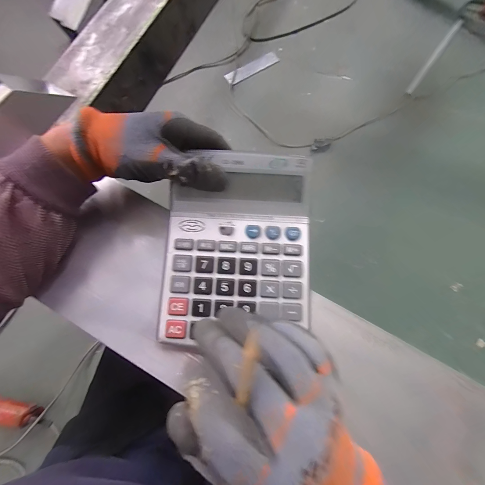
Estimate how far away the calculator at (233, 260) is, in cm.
21.9
